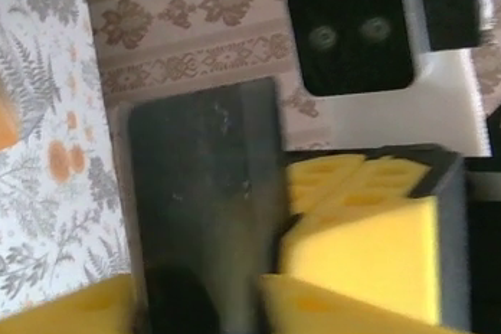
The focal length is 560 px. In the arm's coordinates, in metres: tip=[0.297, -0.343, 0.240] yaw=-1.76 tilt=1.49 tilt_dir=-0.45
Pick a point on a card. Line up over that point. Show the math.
Card: at (210, 179)
Where the gripper would land: (204, 299)
Error right in the image ~ -0.016 m
Error up in the image ~ 0.011 m
Image right, in the arm's axes = (cos(yaw), sin(yaw)) = (cos(-1.76), sin(-1.76)) = (-0.188, -0.982)
Image up, in the arm's axes = (-sin(yaw), cos(yaw)) = (0.982, -0.188)
Move = error right * image right + error up * image up = -0.016 * (-0.188, -0.982) + 0.011 * (0.982, -0.188) = (0.014, 0.014) m
Goal = tip + move = (0.297, -0.343) + (0.014, 0.014) = (0.311, -0.329) m
Distance to move = sqrt(0.014**2 + 0.014**2) = 0.01980 m
Lined up before moving (within 0.02 m)? 0.01980 < 0.02, so yes
